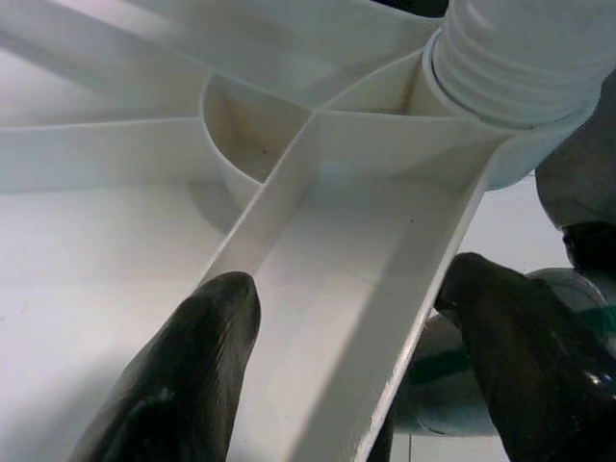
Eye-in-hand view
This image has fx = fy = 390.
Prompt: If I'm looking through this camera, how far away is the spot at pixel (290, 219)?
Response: I'd estimate 151 millimetres.

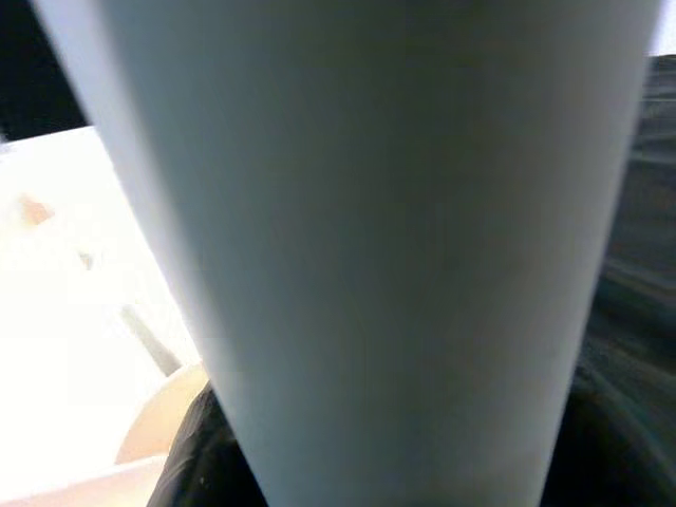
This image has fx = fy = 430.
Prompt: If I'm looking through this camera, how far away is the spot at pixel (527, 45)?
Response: I'd estimate 36 millimetres.

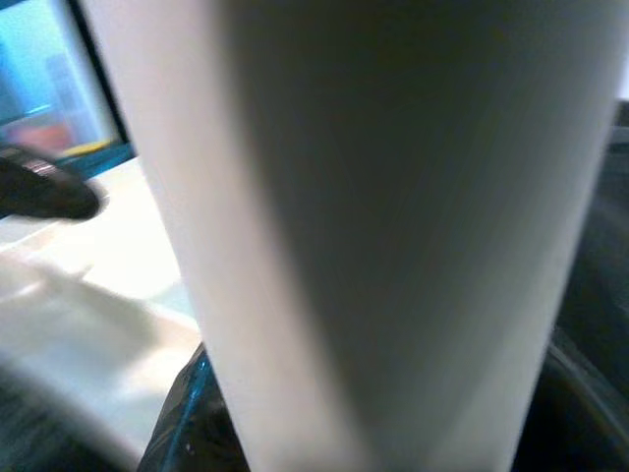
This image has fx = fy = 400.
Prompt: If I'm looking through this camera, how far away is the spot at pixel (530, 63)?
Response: I'd estimate 40 millimetres.

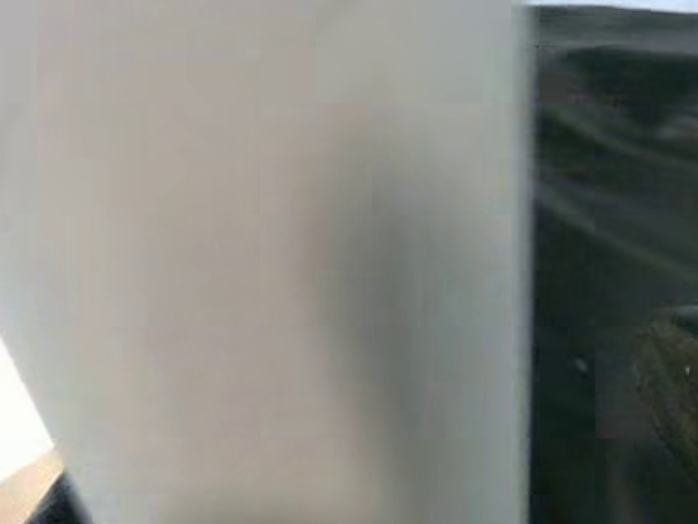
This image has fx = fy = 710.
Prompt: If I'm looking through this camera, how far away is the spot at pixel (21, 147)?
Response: I'd estimate 63 millimetres.

